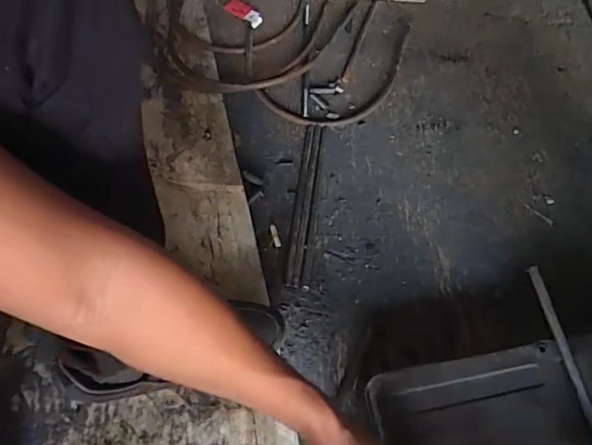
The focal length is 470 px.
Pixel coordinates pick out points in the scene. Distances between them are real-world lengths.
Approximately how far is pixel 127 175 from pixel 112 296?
141mm

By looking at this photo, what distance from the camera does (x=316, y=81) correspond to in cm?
85.3

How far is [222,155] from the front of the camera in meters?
0.777

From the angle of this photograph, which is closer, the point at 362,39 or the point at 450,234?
the point at 450,234

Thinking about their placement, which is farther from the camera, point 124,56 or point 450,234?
point 450,234

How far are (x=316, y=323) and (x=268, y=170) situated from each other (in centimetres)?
26.2

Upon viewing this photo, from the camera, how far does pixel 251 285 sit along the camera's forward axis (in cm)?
68.0

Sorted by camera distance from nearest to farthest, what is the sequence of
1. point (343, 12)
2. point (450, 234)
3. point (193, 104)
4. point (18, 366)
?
point (18, 366), point (450, 234), point (193, 104), point (343, 12)

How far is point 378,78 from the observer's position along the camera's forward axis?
866mm

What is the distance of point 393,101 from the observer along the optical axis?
83.4cm

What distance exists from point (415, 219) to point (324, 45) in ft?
1.214

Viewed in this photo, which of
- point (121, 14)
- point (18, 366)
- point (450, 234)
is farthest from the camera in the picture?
point (450, 234)

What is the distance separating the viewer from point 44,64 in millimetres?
280

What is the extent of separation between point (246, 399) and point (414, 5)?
34.50 inches

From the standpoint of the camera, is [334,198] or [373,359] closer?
[373,359]

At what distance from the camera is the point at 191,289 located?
33.3 centimetres

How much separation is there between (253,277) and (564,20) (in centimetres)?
82.9

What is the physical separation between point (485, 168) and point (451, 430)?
0.429 meters

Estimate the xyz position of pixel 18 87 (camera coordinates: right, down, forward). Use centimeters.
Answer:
(-15.6, -7.6, 27.7)

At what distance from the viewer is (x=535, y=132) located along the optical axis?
32.09 inches

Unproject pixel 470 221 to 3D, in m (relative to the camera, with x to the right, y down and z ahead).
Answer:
(0.269, -0.002, 0.716)

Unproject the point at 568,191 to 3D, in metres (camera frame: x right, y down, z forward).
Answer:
(0.441, -0.050, 0.746)

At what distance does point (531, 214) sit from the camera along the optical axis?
720 mm
